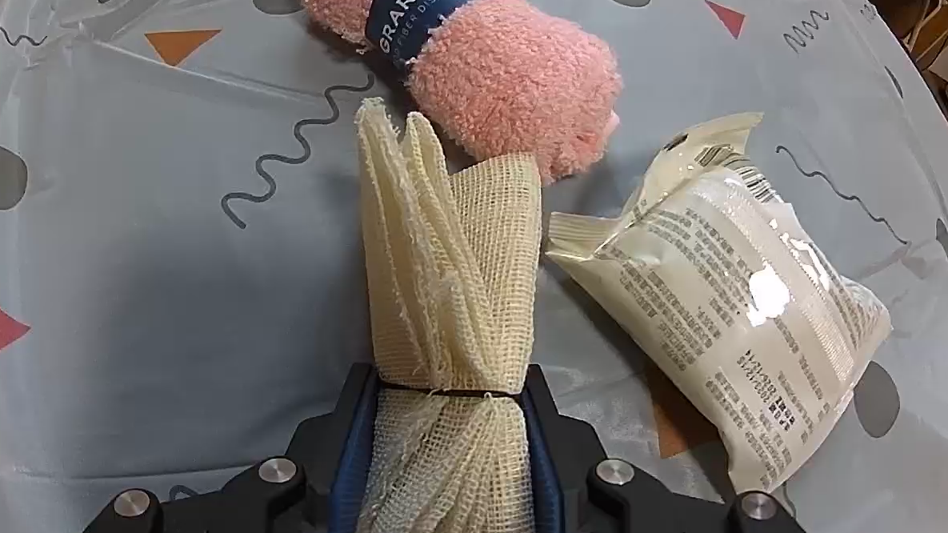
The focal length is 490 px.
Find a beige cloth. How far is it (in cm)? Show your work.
Location: (453, 245)
Edges: (373, 341), (531, 342)
Size in the image = sqrt((531 - 373)^2 + (342 - 341)^2) = 158 px
Actual size ≈ 3.6 cm
Depth = focal length * actual size / size in the image = 490 * 3.6 / 158 = 11.2 cm
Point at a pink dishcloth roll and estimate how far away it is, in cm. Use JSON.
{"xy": [506, 75], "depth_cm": 12.7}
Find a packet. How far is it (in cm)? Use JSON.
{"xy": [706, 266], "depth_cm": 11.2}
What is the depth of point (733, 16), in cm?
20.3
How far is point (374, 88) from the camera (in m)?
0.163
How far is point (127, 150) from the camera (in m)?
0.145
